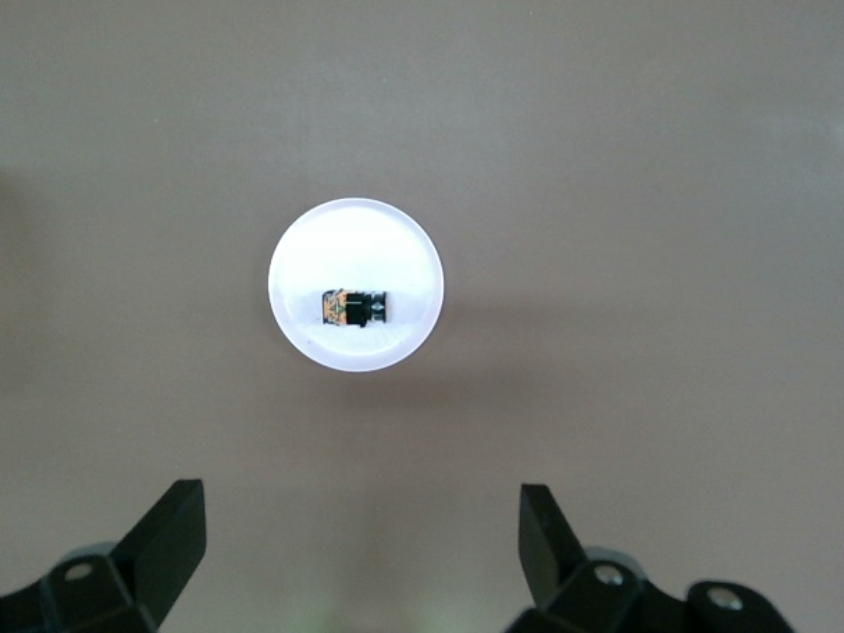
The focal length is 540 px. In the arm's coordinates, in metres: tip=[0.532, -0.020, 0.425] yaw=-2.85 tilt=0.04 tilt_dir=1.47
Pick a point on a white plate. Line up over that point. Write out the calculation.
White plate: at (360, 244)
Where the gripper would land: (394, 295)
Offset right in the picture ≈ -0.035 m
Offset up in the picture ≈ 0.057 m
Picture right, in the arm's axes = (cos(yaw), sin(yaw)) = (cos(-2.85), sin(-2.85)) = (-0.958, -0.287)
Picture up, in the arm's axes = (-sin(yaw), cos(yaw)) = (0.287, -0.958)
Move = offset right × picture right + offset up × picture up = -0.035 × (-0.958, -0.287) + 0.057 × (0.287, -0.958) = (0.050, -0.045) m
New position = tip + move = (0.532, -0.020) + (0.050, -0.045) = (0.582, -0.065) m
Length of the move = √(0.050² + (-0.045)²) = 0.067 m
Lined up before moving (within 0.02 m)? 0.067 ≥ 0.02, so no
